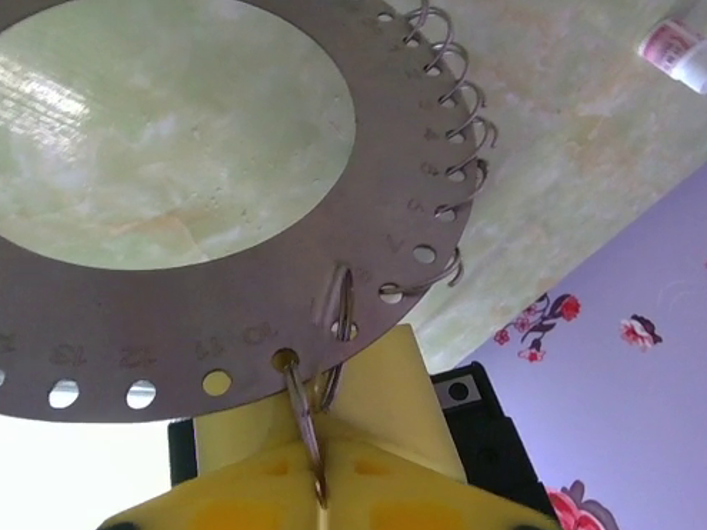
Measured from the camera, the farther of the point at (182, 15) and the point at (537, 385) is the point at (537, 385).
The point at (214, 52) is at a depth of 224 millimeters.
The depth of the point at (230, 205) is 296 millimeters.
distance from the point at (573, 376) to the point at (214, 52) is roughly 638 millimeters
The camera is separated from the point at (573, 376) by 721 millimeters.
Measured in 3D, the distance from the point at (554, 16) to the point at (500, 39) is 39 millimeters.
